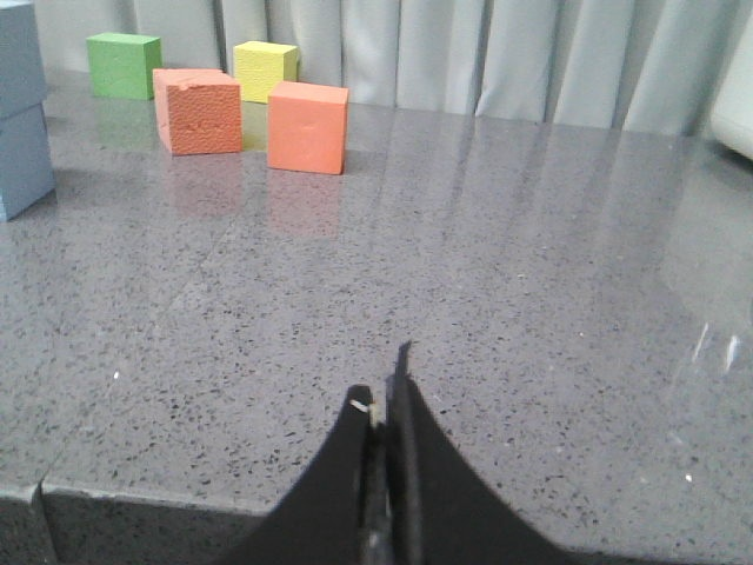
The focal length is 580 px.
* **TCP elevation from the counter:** 7.8 cm
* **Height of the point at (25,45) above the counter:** 9.6 cm
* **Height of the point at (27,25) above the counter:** 10.7 cm
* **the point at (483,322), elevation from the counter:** 0.0 cm
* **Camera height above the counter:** 16.0 cm
